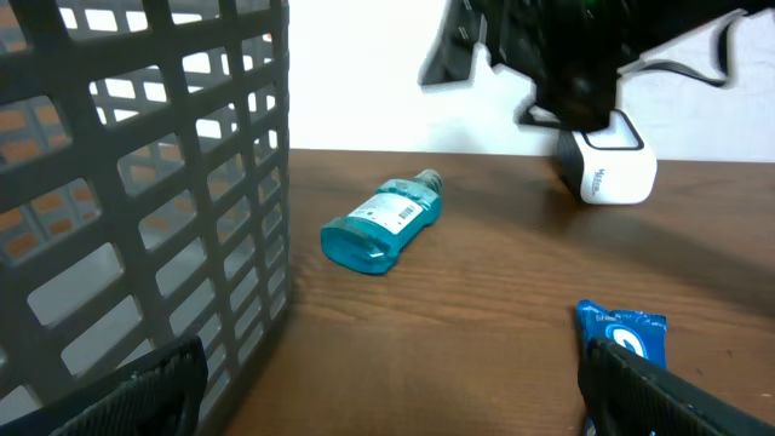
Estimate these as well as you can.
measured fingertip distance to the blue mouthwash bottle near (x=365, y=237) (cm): 26.4
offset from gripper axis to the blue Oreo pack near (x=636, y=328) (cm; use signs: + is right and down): (17.9, 12.4)
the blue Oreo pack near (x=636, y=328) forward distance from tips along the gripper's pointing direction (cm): 14.9
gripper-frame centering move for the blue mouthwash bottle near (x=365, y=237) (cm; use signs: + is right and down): (-2.2, 10.1)
